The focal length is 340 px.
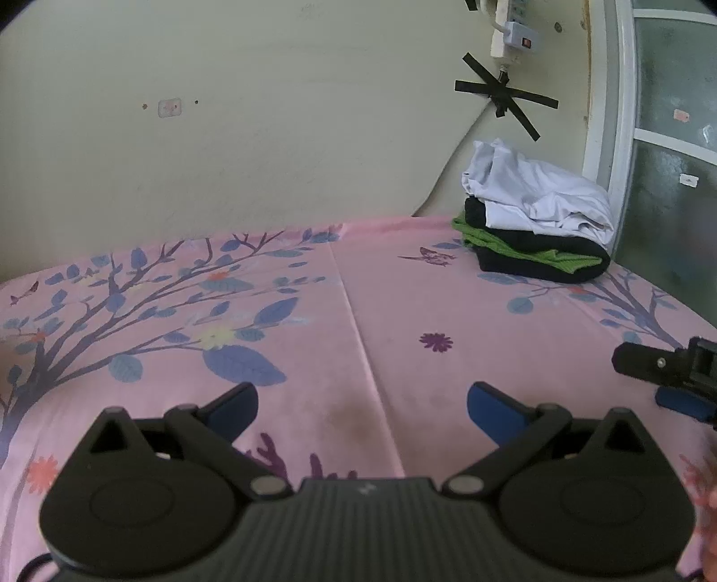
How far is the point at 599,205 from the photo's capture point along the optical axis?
1.139 ft

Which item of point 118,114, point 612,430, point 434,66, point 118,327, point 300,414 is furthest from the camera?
point 434,66

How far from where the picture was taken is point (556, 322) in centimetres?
29.2

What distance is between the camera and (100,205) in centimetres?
38.7

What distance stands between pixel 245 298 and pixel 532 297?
307 mm

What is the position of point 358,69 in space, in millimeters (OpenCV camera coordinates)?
(-11, -359, 398)

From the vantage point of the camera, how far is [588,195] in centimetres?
37.8

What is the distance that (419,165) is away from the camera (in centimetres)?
50.1

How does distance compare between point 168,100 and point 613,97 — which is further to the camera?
point 613,97

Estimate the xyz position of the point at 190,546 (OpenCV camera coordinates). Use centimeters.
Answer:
(-2.9, 3.8, 4.0)

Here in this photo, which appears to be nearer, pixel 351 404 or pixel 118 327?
pixel 351 404

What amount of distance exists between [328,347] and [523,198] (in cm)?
32.5

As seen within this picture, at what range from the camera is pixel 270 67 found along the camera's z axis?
1.198 feet

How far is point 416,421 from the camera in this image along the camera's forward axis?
19.2cm

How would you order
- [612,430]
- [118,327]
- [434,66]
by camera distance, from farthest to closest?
[434,66]
[118,327]
[612,430]

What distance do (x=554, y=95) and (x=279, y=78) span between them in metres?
0.518

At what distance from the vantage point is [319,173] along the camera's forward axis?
0.470m

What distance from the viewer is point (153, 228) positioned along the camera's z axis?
43.8cm

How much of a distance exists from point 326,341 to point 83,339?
256 millimetres

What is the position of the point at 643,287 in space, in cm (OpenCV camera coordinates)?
(43.9, -4.3, 39.6)

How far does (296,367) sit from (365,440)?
8.1 centimetres

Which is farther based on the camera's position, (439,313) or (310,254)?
(310,254)

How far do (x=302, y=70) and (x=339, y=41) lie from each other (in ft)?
0.240
